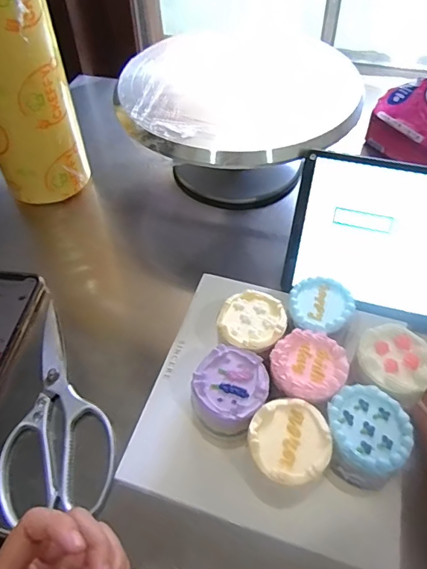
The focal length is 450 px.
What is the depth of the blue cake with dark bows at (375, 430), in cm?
32.9
